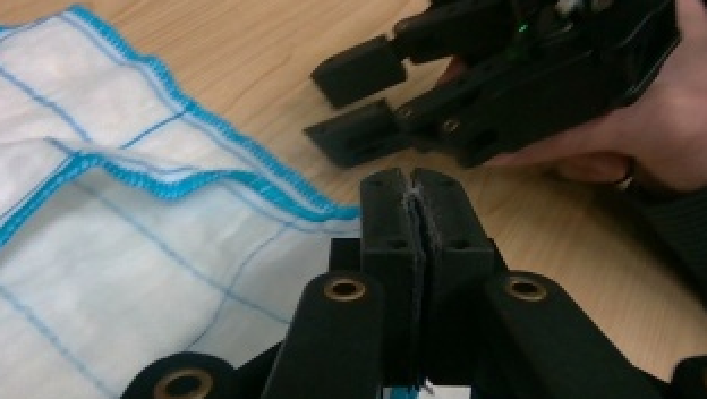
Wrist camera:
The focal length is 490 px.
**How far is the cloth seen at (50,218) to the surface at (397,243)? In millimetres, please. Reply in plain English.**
Best guess: 152 millimeters.

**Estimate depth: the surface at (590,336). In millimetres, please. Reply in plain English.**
62 millimeters, roughly.

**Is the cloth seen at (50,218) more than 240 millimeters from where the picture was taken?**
no

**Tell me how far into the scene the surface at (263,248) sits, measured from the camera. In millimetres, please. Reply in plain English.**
193 millimeters from the camera.

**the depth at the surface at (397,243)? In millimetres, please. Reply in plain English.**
83 millimeters.

